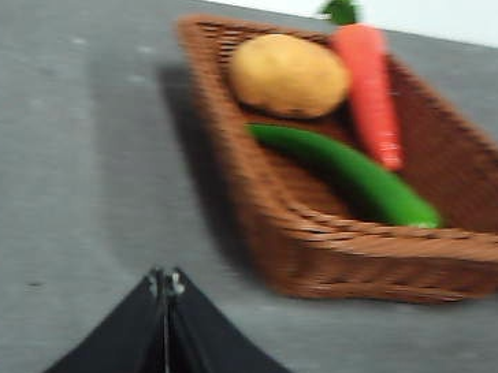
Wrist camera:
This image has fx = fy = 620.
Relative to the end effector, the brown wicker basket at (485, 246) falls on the right.
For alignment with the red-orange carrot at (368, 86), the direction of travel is right.
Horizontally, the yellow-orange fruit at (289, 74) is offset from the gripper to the right.
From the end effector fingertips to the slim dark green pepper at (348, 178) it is twenty-eight centimetres.
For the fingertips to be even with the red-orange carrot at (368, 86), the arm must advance thirty-five centimetres.
